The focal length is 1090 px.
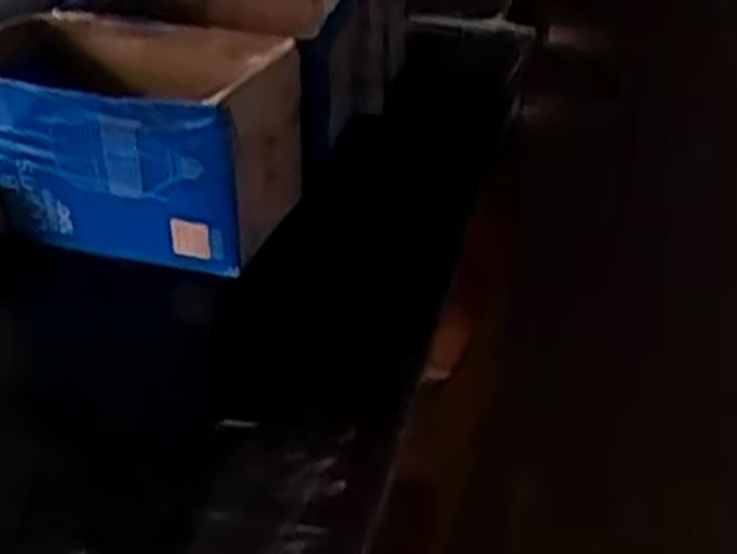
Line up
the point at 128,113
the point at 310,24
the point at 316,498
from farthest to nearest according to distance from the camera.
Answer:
the point at 310,24 → the point at 128,113 → the point at 316,498

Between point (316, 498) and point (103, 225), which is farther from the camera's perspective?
point (103, 225)

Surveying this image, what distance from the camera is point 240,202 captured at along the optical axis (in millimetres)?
888

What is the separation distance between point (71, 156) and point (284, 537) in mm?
388

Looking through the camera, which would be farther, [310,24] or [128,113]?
[310,24]

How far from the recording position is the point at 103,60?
1.039m

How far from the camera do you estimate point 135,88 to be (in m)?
1.071

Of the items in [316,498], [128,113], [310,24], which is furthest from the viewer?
[310,24]

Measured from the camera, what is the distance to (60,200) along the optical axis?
3.025 ft

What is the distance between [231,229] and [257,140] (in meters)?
0.076

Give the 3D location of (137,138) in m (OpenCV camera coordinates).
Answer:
(-0.181, -0.108, 0.859)

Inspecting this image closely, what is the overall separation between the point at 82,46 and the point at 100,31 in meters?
0.033

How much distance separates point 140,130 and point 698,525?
98.5 cm

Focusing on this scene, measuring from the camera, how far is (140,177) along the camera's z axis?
2.883 feet

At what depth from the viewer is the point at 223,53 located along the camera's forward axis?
0.982 m

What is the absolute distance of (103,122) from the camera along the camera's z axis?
2.813 feet

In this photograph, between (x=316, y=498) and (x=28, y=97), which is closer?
(x=316, y=498)

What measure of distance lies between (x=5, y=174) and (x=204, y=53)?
0.203 m

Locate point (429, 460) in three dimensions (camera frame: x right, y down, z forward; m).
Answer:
(0.085, 0.256, 1.528)

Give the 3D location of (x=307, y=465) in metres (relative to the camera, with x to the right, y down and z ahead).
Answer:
(-0.040, 0.123, 0.718)

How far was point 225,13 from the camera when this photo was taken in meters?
1.155

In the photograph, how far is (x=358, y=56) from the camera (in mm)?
1100

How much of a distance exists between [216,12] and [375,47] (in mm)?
176
